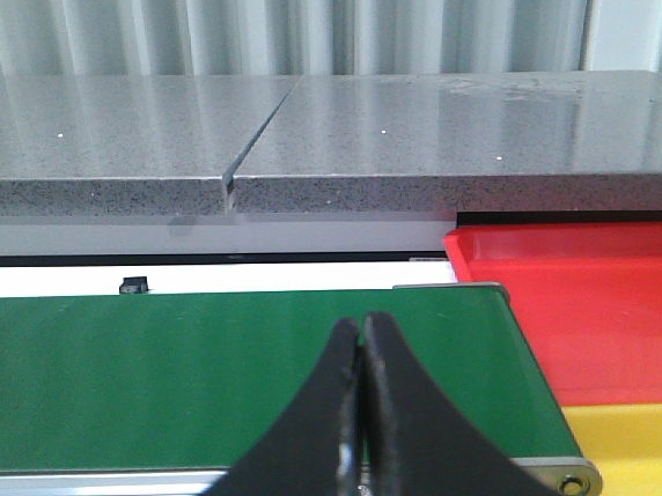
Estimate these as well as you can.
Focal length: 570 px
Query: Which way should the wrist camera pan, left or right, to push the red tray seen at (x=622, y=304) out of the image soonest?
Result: left
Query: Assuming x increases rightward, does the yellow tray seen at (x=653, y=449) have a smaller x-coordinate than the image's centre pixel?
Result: no
